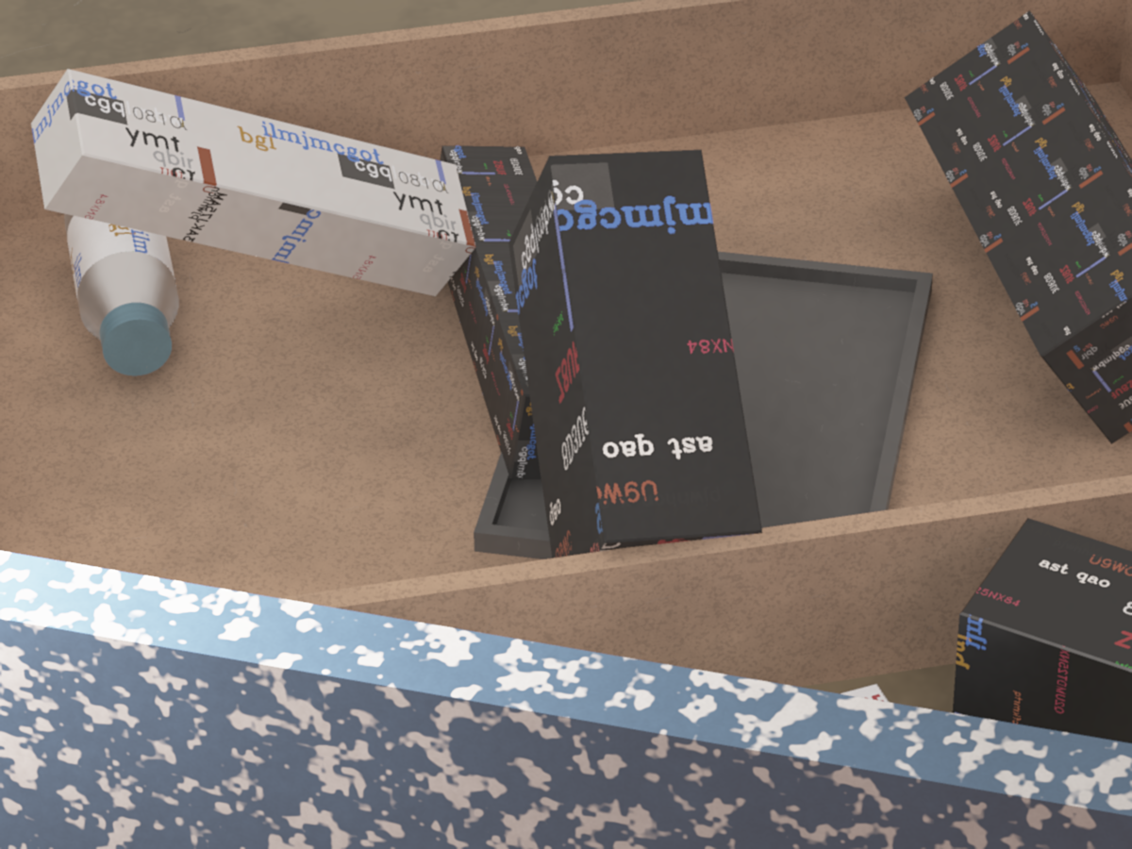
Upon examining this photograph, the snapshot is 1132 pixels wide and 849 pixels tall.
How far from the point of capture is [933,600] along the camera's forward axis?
4.534ft

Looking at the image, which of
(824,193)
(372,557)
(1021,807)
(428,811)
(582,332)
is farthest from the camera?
(824,193)

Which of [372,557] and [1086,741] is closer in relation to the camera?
[1086,741]

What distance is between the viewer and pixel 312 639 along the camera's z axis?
71.6cm

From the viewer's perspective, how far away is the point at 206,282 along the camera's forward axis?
1.613 meters

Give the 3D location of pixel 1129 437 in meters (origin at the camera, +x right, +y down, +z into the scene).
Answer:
(0.240, 0.005, 1.513)

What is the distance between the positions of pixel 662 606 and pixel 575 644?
36mm

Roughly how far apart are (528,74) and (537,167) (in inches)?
1.83

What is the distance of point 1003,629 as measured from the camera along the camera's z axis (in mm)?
1313

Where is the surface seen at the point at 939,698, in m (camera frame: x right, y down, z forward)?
(0.146, 0.107, 1.389)

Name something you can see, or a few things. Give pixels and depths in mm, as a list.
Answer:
- box (630,355): 1366 mm

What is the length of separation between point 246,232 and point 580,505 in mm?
221

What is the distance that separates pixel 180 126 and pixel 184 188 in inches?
1.16

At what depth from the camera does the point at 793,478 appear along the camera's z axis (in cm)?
148.9

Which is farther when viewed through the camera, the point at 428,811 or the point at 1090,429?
the point at 1090,429

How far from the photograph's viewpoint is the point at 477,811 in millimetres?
719

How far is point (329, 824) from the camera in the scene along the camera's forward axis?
0.733m

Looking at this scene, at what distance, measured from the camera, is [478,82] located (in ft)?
5.447
